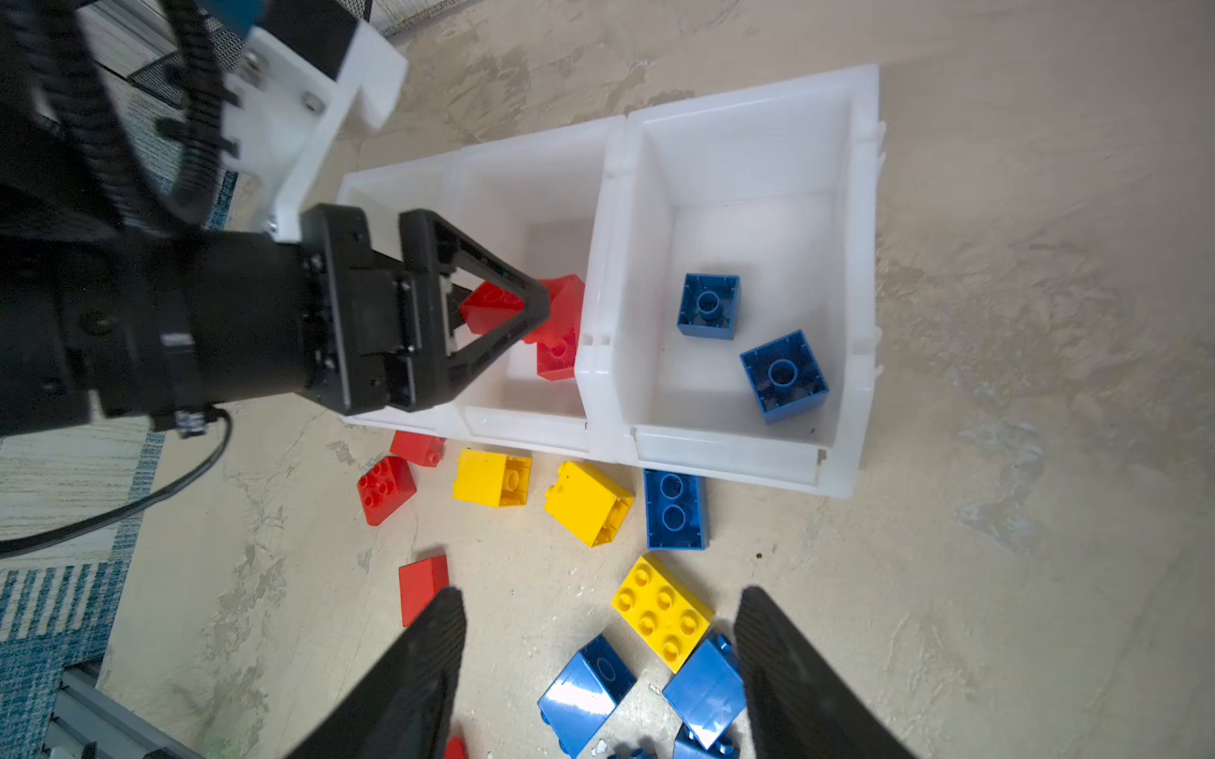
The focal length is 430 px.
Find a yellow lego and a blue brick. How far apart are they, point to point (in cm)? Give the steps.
Yellow lego: at (655, 604), depth: about 23.4 cm
Blue brick: at (710, 291), depth: about 25.5 cm
Difference across the image: about 16.8 cm
Depth difference = 25.5 - 23.4 = 2.1 cm
Total distance = sqrt(difference across the image^2 + depth difference^2) = sqrt(16.8^2 + 2.1^2) = 16.9 cm
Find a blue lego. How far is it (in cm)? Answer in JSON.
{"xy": [782, 367], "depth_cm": 22.0}
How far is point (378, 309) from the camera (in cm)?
15.1
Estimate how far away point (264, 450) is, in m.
0.436
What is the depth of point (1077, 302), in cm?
20.8
